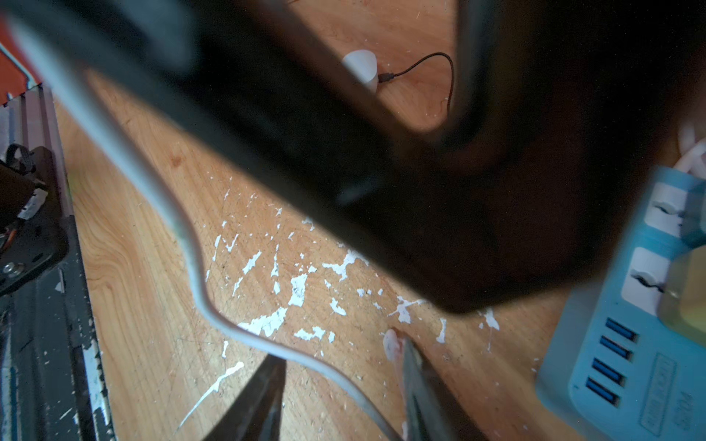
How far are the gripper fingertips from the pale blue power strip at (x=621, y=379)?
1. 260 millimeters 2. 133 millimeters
2.
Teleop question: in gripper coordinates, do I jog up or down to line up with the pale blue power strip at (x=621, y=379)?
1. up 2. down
2.
